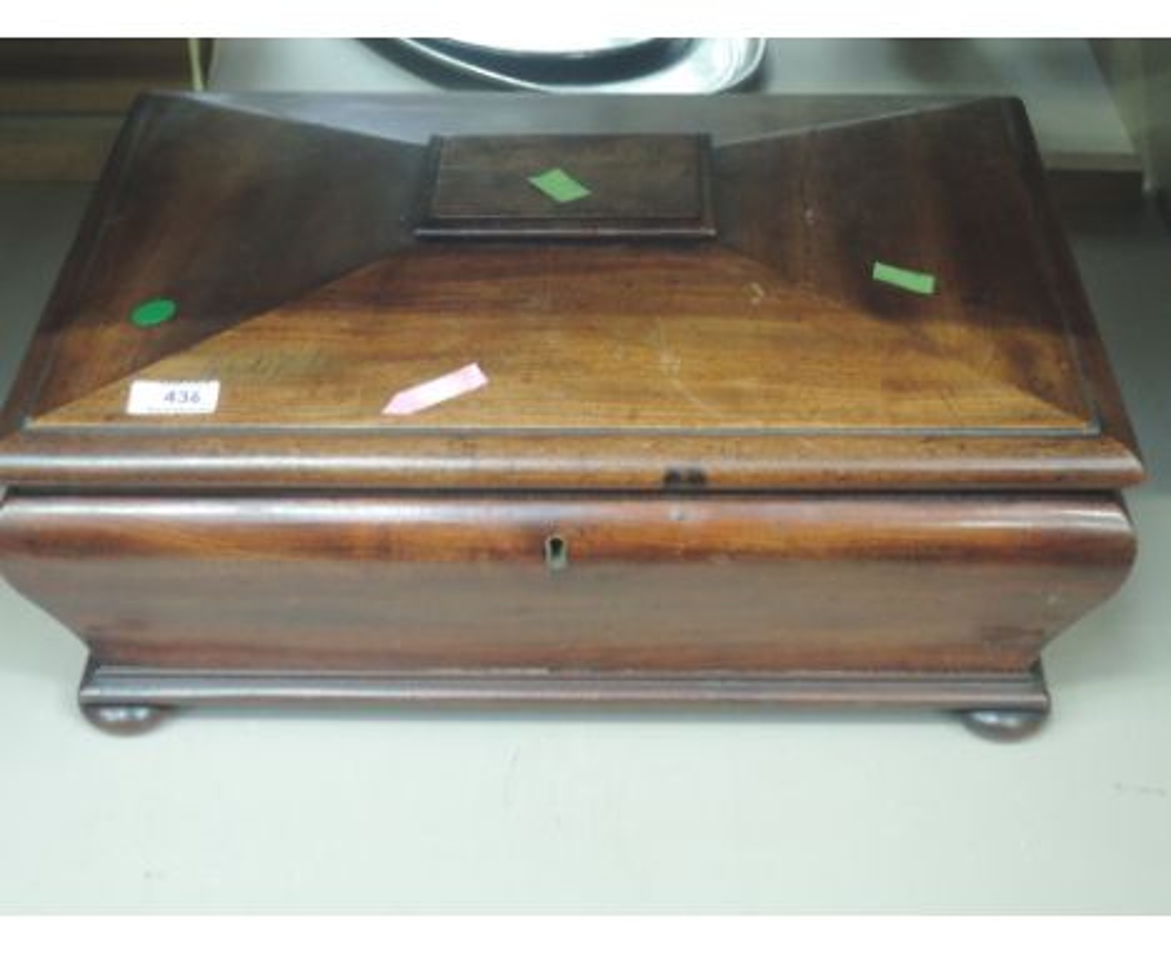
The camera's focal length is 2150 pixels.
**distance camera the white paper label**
0.663 m

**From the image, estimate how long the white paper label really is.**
0.029 m

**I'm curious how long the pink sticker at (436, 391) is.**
0.033 m

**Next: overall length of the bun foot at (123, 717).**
0.028 m

